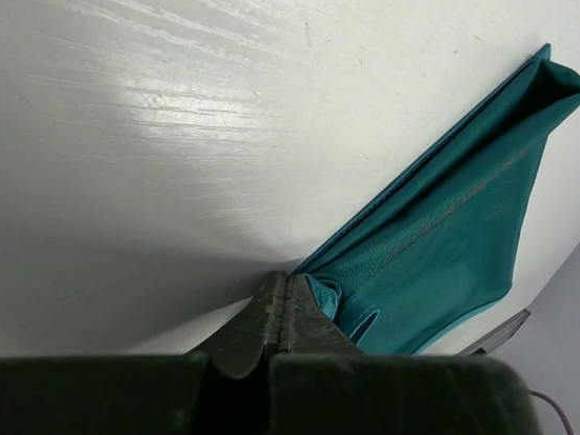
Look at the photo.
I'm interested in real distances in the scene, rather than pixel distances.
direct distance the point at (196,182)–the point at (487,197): 17.5 cm
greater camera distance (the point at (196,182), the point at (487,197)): the point at (487,197)
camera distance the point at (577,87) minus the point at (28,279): 10.0 cm
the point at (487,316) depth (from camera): 50.5 cm
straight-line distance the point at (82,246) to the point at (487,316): 52.0 cm
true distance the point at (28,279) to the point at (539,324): 87.7 cm
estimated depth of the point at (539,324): 75.8 cm
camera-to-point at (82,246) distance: 9.4 cm
